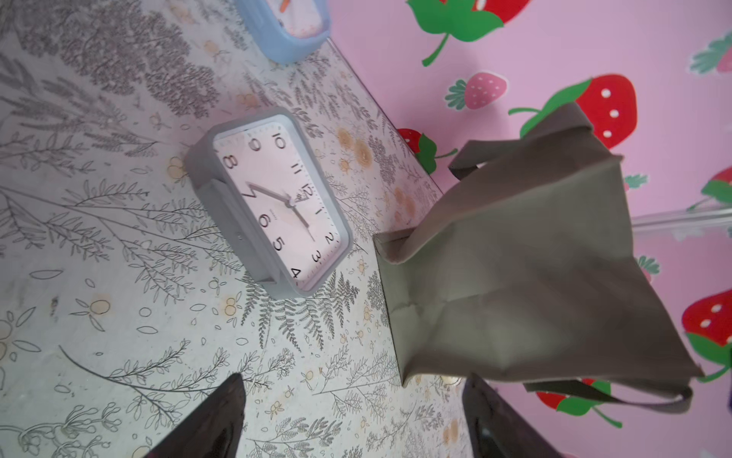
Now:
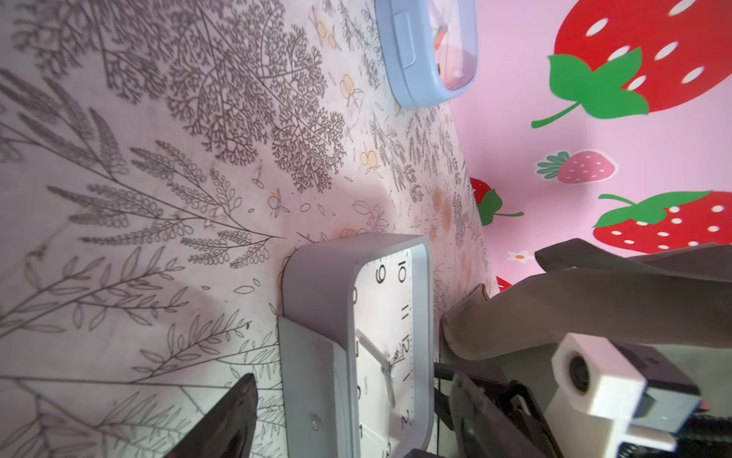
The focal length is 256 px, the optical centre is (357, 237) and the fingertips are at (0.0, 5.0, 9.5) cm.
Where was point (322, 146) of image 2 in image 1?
[194, 88]
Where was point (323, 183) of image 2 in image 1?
[200, 113]
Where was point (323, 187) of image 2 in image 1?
[201, 116]
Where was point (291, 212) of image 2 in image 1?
[172, 128]
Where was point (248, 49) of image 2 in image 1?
[115, 27]
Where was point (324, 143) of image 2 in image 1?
[195, 86]
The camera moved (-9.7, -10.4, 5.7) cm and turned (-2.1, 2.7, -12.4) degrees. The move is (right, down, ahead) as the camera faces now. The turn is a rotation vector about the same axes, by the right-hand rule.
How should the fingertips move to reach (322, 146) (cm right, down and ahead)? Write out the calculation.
Same point in image 1: (194, 88)
Lens distortion: small
With the camera's turn undone = (194, 88) rotated by (2.1, -2.7, 12.4) degrees = (212, 36)
Shift in x = 212 - 322 = -110 px
Pixels from centre = 212 - 357 = -145 px
Depth = (focal length * move right - pixels from centre * move ahead) / shift = (256 * (-9.7) - (-145) * 5.7) / (-110) = (-2483.2 - (-826.5)) / (-110) = -1656.7 / (-110) = 15.1 cm
Right of the camera ~ -2.0 cm
Down from the camera ~ -5.0 cm
Offset = (right, down, depth) - fingertips = (-2.0, -5.0, 15.1) - (0.0, 5.0, 9.5) = (-2.0, -10.0, 5.6) cm
Between the fingers? no
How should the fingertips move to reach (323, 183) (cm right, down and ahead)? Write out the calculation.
Same point in image 1: (200, 113)
Lens distortion: small
With the camera's turn undone = (200, 113) rotated by (2.1, -2.7, 12.4) degrees = (213, 63)
Shift in y = 63 - 183 = -120 px
Pixels from centre = 63 - 237 = -174 px
Depth = (focal length * move down - pixels from centre * move ahead) / shift = (256 * (-10.4) - (-174) * 5.7) / (-120) = (-2662.4 - (-991.8)) / (-120) = -1670.6 / (-120) = 13.9 cm
Right of the camera ~ -1.8 cm
Down from the camera ~ -2.7 cm
Offset = (right, down, depth) - fingertips = (-1.8, -2.7, 13.9) - (0.0, 5.0, 9.5) = (-1.8, -7.7, 4.4) cm
Between the fingers? no
